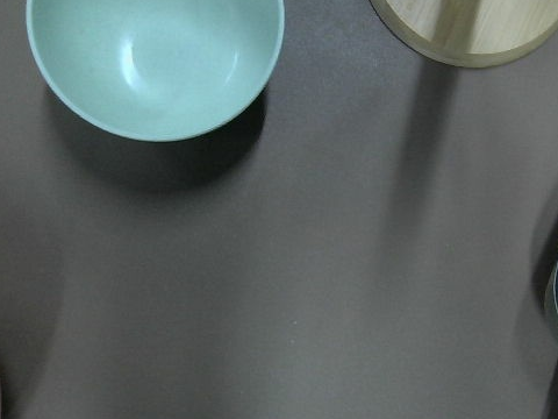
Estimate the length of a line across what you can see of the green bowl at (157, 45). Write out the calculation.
True size ≈ 12.9 cm
Edge pixels: (31, 48), (279, 48)
Apparent size = 279 - 31 = 248 px
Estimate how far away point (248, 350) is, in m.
0.34
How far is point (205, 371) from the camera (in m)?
0.34
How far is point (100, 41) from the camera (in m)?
0.32
